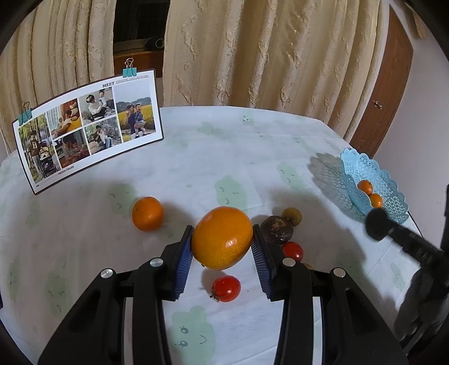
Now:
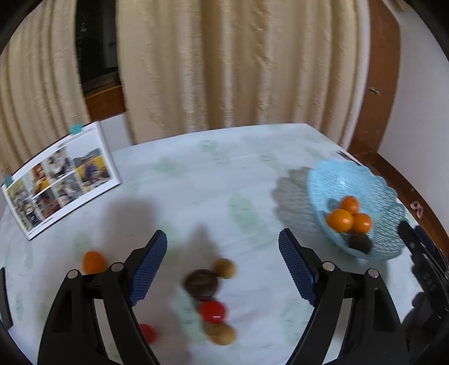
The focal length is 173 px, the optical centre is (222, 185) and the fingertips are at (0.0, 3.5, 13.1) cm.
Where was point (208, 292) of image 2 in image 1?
[286, 234]
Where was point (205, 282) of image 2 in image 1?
[284, 225]
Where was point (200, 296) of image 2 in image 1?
[281, 237]
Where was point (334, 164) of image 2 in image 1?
[352, 154]
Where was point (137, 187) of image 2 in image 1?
[186, 143]
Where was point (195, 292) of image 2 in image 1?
[276, 233]
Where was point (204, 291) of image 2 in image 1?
[283, 232]
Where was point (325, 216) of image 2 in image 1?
[356, 186]
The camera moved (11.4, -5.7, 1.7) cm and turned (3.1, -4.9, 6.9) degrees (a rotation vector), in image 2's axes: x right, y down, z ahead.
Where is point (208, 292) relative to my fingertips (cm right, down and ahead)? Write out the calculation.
Same point in image 1: (286, 234)
Lens distortion: too large to triangulate
Depth ≈ 15.7 cm
Right of the camera ≈ -1.5 cm
Down from the camera ≈ 11.3 cm
From the fingertips = (right, down, depth) - fingertips = (-1.5, 11.3, 15.7) - (0.0, 3.5, 13.1) = (-1.5, 7.8, 2.6) cm
Would the fingertips close on that exact spot? no
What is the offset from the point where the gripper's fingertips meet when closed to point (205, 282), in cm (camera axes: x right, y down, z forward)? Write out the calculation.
Same point in image 1: (284, 225)
Lens distortion: too large to triangulate
Depth ≈ 16.5 cm
Right of the camera ≈ -1.8 cm
Down from the camera ≈ 10.5 cm
From the fingertips = (right, down, depth) - fingertips = (-1.8, 10.5, 16.5) - (0.0, 3.5, 13.1) = (-1.8, 7.0, 3.4) cm
Would the fingertips close on that exact spot? no
